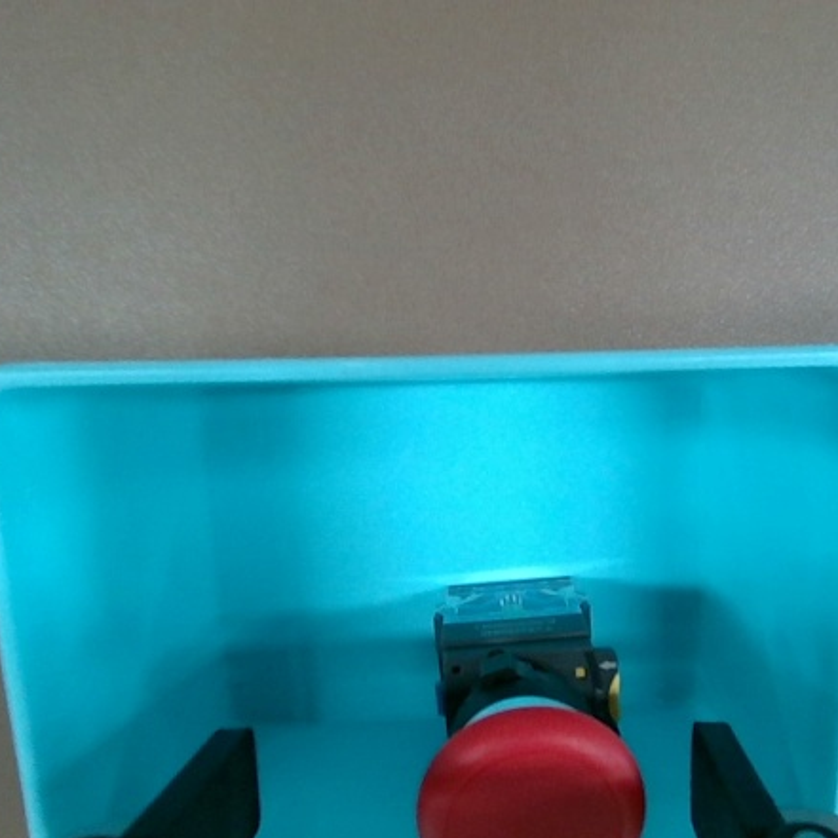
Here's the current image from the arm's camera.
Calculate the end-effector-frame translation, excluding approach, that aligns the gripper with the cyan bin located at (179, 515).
2.8 in left, 1.9 in up.
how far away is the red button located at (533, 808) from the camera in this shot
4.7 in.
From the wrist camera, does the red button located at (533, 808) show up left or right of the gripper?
Right.
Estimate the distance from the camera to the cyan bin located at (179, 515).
6.9 in.
